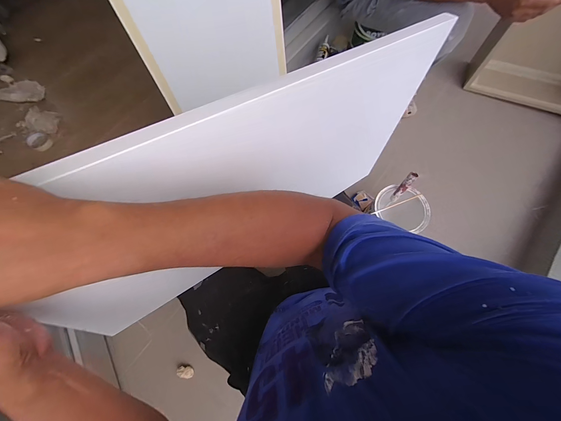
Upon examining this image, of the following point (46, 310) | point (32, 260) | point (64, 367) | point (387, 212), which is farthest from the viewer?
point (387, 212)

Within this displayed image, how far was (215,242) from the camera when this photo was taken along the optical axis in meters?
0.23

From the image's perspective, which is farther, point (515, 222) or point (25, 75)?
point (25, 75)

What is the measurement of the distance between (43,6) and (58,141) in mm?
867

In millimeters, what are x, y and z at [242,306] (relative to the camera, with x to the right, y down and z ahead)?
(-81, 203, 545)

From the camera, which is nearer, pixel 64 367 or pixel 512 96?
pixel 64 367

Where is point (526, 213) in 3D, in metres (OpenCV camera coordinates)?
(0.975, 0.011, 1.028)

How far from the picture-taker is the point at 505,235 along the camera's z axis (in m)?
1.06

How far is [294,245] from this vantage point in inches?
10.42

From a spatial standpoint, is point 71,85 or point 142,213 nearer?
point 142,213

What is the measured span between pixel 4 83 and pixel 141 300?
138.2 centimetres

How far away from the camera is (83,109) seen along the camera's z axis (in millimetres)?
1146

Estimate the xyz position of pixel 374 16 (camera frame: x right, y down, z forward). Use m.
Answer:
(0.333, -0.688, 0.920)

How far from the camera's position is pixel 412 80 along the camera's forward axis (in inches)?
19.13

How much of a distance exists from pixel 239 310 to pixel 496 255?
3.818 ft

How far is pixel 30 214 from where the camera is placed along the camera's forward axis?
163mm

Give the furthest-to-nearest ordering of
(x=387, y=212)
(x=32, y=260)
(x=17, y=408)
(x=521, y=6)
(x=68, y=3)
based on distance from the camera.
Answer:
(x=68, y=3) > (x=387, y=212) > (x=521, y=6) > (x=17, y=408) > (x=32, y=260)

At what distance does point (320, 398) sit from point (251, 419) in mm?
97

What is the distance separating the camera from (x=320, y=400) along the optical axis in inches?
9.40

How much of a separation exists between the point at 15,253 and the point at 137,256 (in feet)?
0.21

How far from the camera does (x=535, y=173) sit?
1027 mm

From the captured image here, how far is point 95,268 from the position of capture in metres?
0.17

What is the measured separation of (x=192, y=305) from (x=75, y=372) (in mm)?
242
